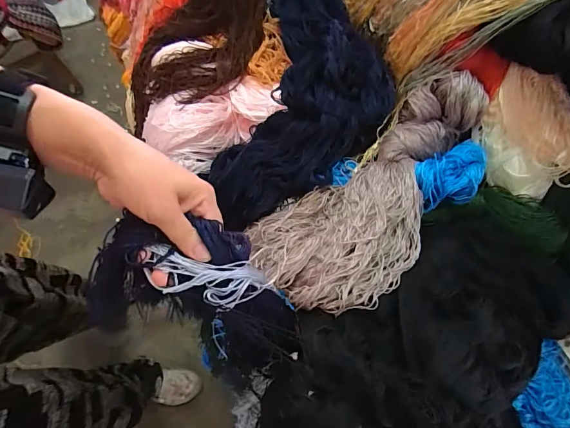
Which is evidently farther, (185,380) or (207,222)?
(185,380)

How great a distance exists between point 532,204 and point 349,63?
0.869ft

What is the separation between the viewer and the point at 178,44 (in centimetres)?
54.8

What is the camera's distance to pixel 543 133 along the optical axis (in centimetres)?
34.1

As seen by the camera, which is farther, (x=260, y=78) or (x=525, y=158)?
(x=260, y=78)

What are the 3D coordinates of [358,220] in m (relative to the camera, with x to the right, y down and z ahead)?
(0.075, 0.007, 0.364)

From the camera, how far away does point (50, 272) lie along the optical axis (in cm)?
72.3

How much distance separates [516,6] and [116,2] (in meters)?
0.745

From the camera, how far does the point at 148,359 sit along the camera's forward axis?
1052 mm

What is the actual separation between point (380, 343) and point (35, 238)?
125.2cm

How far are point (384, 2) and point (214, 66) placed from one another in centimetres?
25.4

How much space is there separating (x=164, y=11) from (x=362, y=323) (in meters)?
0.572

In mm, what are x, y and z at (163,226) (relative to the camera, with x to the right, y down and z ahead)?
(-90, 10, 274)

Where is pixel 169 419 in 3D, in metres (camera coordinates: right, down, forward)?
(-0.322, 0.580, 1.031)

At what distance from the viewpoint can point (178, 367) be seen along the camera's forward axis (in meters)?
1.053

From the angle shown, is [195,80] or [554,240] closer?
[554,240]

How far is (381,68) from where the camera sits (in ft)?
1.527

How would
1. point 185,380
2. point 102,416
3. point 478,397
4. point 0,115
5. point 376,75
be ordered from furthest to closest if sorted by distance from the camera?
point 185,380, point 102,416, point 376,75, point 478,397, point 0,115

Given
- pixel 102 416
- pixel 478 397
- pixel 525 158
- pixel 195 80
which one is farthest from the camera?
pixel 102 416

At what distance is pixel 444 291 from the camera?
352 mm

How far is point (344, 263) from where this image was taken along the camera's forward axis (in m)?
0.343

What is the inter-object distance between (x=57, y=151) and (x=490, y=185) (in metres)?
0.423

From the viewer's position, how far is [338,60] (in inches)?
17.20
